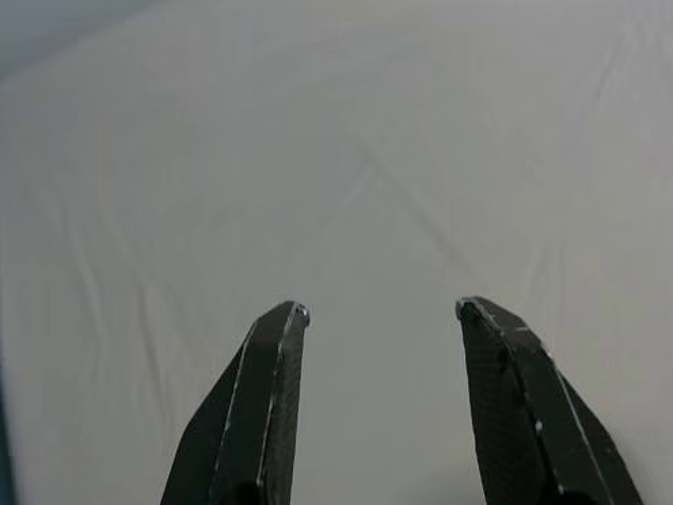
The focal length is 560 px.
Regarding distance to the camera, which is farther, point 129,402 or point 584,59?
point 584,59

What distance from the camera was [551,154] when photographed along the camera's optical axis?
1.651 feet

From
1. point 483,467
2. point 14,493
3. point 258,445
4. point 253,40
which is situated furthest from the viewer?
point 253,40

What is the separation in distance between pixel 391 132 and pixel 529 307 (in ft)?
0.738

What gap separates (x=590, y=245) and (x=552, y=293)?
0.189 feet

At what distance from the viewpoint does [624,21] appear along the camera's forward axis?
593mm

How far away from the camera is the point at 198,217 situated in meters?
0.523

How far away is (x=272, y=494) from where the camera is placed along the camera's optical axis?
0.071 m

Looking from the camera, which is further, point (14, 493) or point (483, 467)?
point (14, 493)

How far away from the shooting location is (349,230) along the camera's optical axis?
1.609 ft

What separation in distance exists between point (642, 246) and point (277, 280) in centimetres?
30.0

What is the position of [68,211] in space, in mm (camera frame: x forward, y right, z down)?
(552, -267, -41)

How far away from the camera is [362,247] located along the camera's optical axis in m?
0.477

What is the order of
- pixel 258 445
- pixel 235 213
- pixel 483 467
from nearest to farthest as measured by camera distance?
1. pixel 258 445
2. pixel 483 467
3. pixel 235 213

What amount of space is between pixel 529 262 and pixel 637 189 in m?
0.121

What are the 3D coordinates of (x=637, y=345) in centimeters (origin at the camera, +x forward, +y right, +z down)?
(39.9, 22.0, 6.8)

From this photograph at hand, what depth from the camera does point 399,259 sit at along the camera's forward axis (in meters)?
0.465

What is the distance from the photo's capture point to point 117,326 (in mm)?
467

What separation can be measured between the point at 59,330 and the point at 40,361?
0.029 meters

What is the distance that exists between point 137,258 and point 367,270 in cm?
21.2

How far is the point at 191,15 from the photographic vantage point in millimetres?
791

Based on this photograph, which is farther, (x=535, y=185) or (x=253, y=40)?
(x=253, y=40)

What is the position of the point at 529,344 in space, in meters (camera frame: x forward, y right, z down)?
(0.083, 0.029, 0.014)
